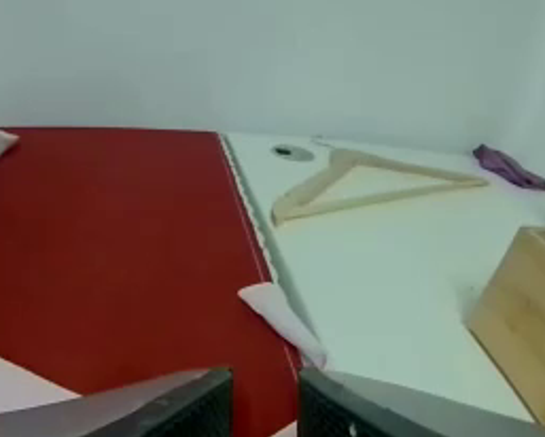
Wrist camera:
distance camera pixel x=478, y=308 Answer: 192 mm
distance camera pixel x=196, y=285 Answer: 206 mm
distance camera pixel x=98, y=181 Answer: 308 mm
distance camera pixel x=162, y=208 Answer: 281 mm
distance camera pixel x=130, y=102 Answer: 475 mm
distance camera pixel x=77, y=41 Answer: 407 mm
